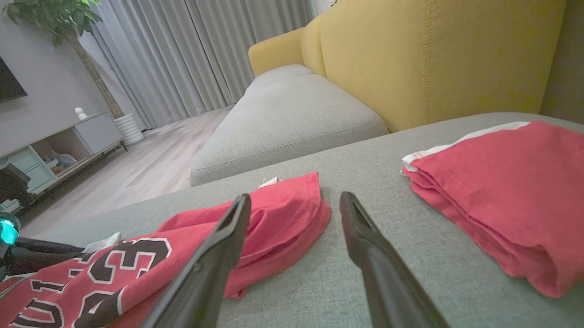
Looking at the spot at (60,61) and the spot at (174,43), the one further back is the spot at (174,43).
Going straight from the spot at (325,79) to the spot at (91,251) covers 108.8 cm.
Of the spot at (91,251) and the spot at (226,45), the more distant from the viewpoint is the spot at (226,45).
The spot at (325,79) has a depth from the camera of 109.4 cm.
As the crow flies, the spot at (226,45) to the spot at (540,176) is 366.1 cm.
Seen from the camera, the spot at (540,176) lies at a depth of 15.9 cm.
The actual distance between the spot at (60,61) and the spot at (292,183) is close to 355.6 cm.
